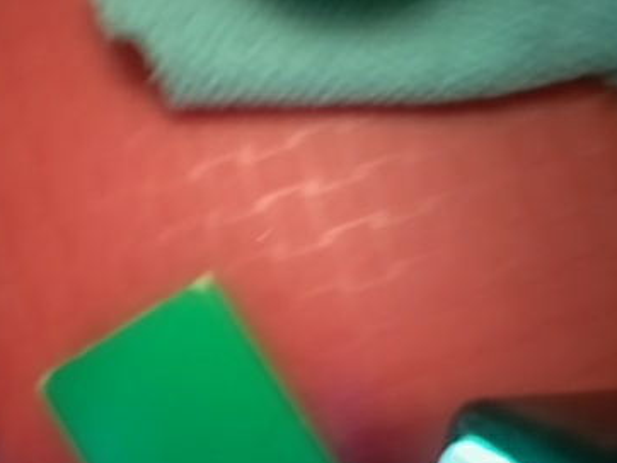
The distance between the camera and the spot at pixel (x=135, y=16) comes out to 82 millimeters.
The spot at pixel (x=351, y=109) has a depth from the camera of 92 millimeters.
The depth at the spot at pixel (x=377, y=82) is 87 millimeters.
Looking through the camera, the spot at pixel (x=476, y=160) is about 93 millimeters away.
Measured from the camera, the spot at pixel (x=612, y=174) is 96 millimeters away.
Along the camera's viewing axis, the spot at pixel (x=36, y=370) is 81 millimeters out.
